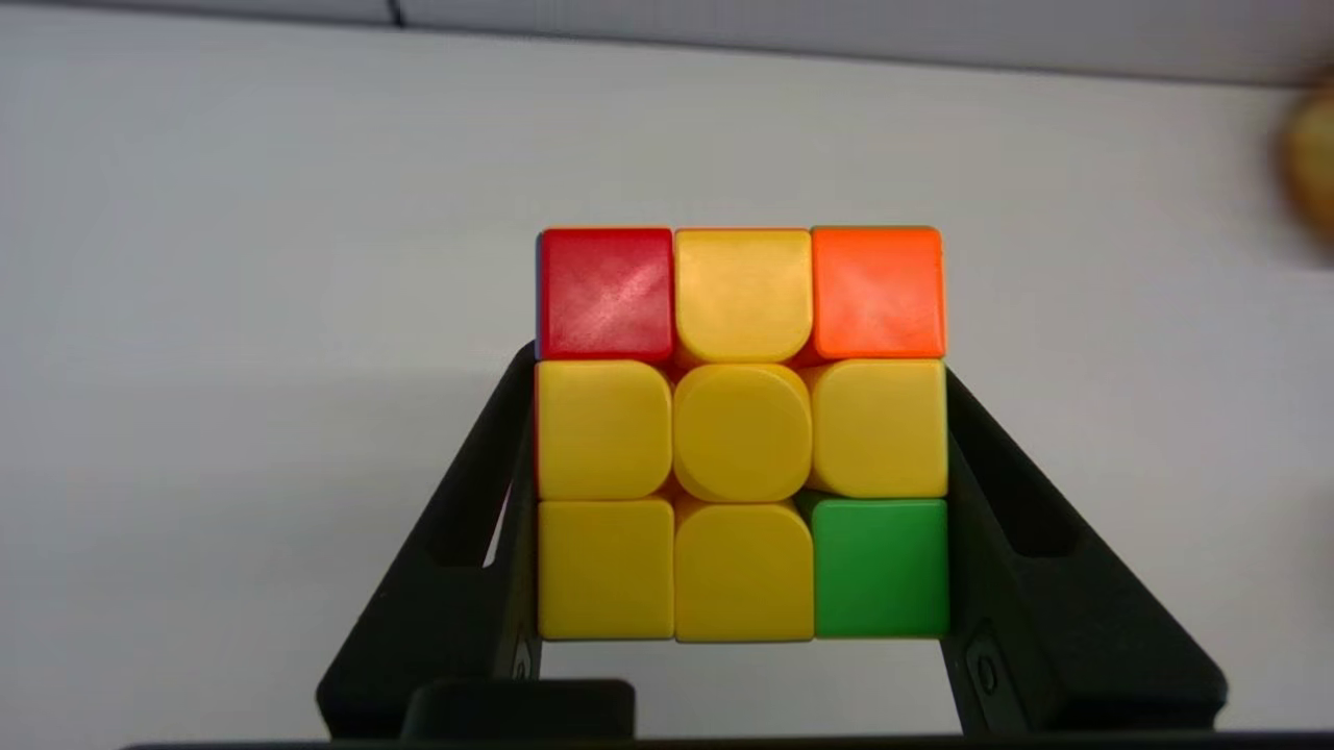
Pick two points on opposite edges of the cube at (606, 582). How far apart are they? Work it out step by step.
Actual span ~ 2.0 cm
Endpoints: (606, 501), (606, 638)
Span in the image = 638 - 501 = 137 px
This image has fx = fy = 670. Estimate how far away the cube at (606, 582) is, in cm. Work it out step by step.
Distance = focal length * actual span / span in the image = 670 * 2.0 / 137 = 9.8 cm
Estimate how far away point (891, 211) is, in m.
0.248
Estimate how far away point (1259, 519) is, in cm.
24.0
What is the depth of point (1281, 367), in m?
0.254
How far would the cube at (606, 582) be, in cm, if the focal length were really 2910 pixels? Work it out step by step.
Distance = focal length * actual span / span in the image = 2910 * 2.0 / 137 = 42.5 cm
